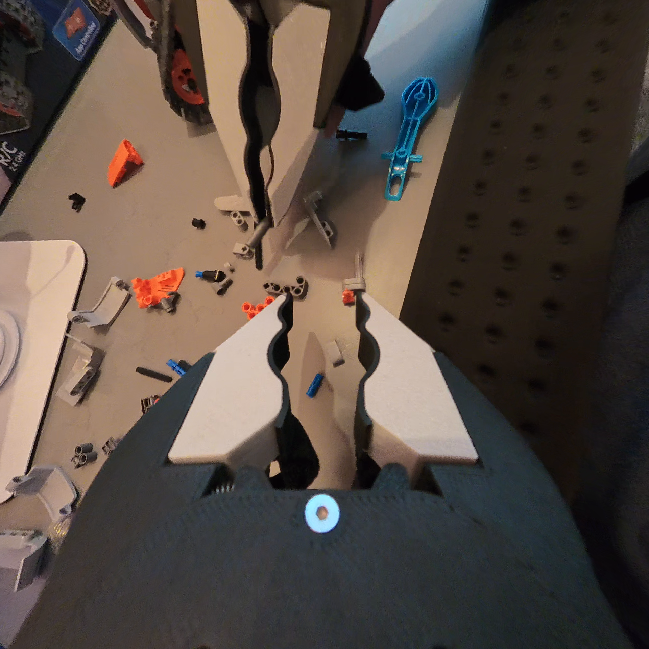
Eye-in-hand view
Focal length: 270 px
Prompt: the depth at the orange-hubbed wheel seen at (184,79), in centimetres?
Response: 23

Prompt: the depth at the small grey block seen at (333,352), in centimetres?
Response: 18

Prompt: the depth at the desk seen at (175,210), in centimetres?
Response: 24

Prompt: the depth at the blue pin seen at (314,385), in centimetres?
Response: 18

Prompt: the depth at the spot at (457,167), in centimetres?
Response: 17

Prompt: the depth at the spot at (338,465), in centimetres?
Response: 17

